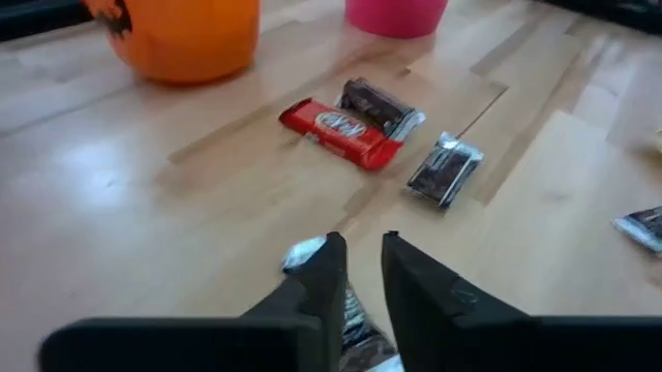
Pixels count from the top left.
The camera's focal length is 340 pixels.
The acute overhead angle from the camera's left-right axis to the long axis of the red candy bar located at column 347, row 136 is 36 degrees.
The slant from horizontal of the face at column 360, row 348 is 20 degrees.
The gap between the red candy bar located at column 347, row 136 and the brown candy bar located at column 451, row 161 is 2 centimetres.
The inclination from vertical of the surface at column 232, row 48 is 13 degrees.
